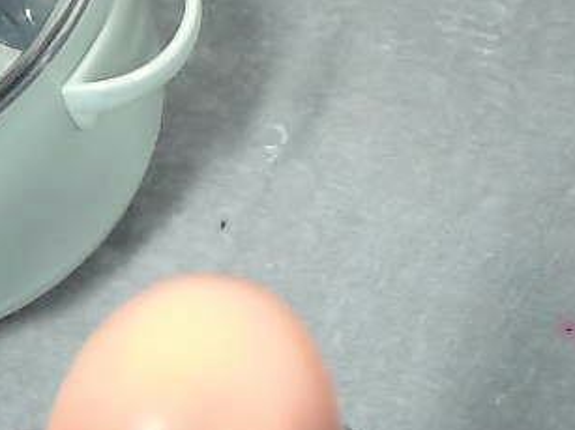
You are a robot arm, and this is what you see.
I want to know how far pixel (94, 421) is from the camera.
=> 10.1 centimeters
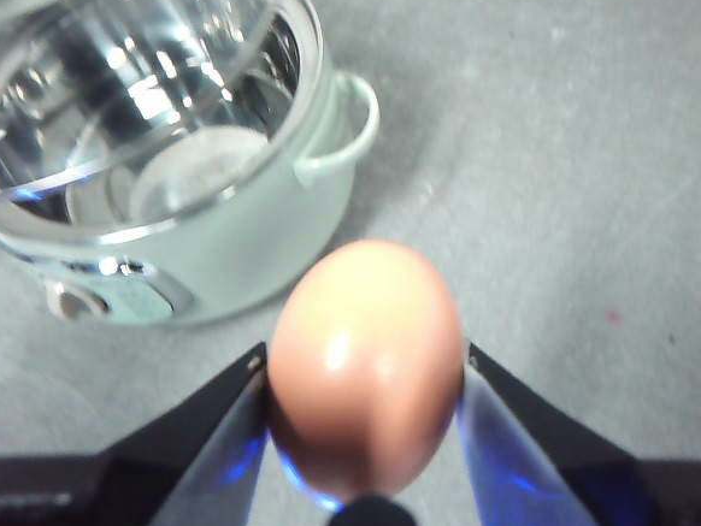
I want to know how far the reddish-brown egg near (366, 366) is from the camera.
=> 9.9 centimeters
